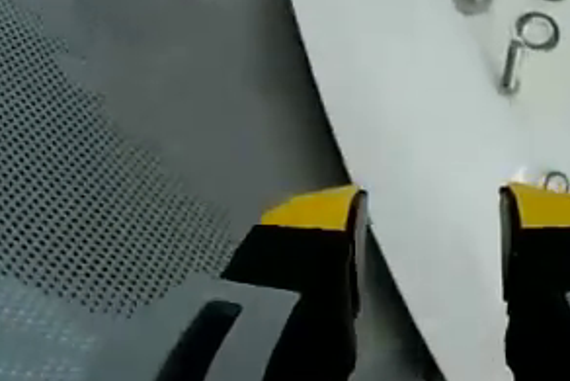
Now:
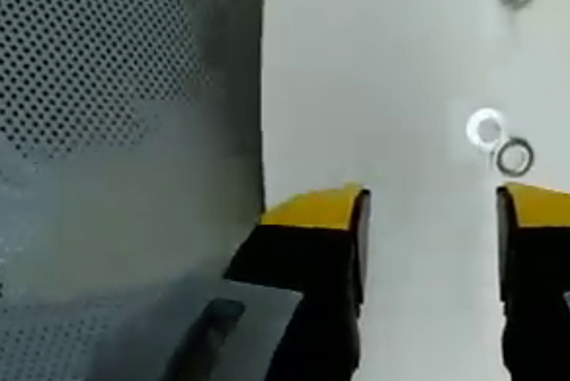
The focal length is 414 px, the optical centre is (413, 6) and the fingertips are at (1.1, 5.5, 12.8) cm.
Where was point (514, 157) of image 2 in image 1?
[555, 185]
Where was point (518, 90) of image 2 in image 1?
[532, 142]
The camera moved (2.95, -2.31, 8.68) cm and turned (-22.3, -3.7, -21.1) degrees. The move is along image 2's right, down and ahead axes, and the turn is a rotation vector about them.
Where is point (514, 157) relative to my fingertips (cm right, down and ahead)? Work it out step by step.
In image 1: (555, 185)
Lens distortion: too large to triangulate
Depth: about 17.6 cm
Right of the camera: about 4.6 cm
Down from the camera: about 6.9 cm
Offset = (right, down, depth) - fingertips = (4.6, 6.9, 17.6) - (1.1, 5.5, 12.8) = (3.5, 1.4, 4.8) cm
Would the fingertips close on that exact spot? no
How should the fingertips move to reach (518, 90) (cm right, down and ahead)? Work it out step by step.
In image 1: (532, 142)
Lens distortion: too large to triangulate
Depth: about 18.3 cm
Right of the camera: about 4.8 cm
Down from the camera: about 3.9 cm
Offset = (right, down, depth) - fingertips = (4.8, 3.9, 18.3) - (1.1, 5.5, 12.8) = (3.7, -1.6, 5.5) cm
Would the fingertips close on that exact spot? no
